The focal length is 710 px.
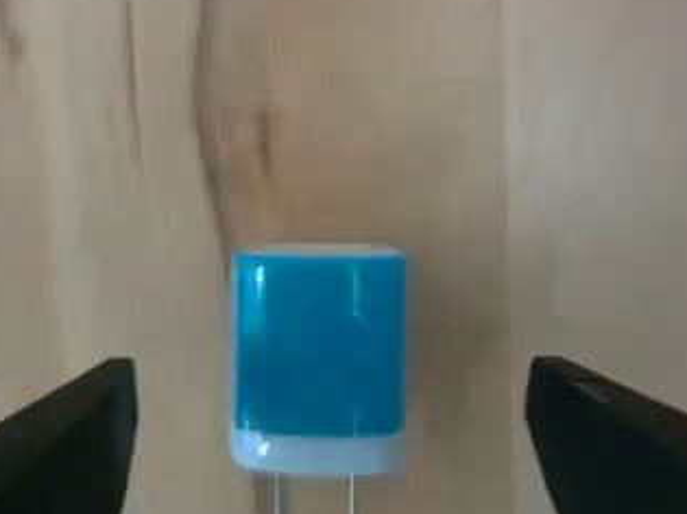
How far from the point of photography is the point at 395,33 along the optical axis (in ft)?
0.418

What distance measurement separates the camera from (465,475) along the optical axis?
13.8cm

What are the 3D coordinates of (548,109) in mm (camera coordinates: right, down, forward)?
(36, -26, 130)

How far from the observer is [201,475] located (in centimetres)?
13.7

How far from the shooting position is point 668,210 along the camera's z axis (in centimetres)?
13.2

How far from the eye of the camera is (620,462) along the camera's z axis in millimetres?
86

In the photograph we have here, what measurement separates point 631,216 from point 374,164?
0.154 ft

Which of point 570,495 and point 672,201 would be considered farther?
point 672,201

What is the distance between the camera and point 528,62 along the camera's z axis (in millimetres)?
128

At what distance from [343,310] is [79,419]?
0.134 ft

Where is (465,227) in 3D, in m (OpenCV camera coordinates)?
(0.022, -0.005, 0.132)

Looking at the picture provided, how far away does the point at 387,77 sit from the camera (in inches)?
5.05

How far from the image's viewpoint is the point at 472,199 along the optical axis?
131mm

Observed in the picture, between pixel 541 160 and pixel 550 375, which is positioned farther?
pixel 541 160

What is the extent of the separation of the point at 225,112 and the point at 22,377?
66 mm
